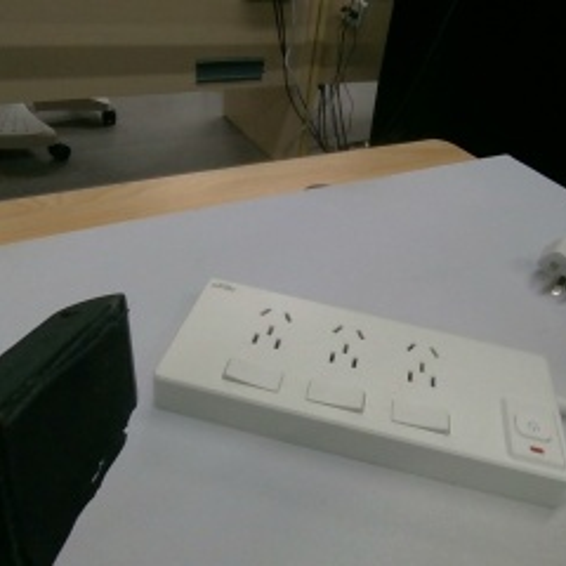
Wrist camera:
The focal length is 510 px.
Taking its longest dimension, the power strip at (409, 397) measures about 21.0 cm.
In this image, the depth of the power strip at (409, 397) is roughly 27.0 cm.
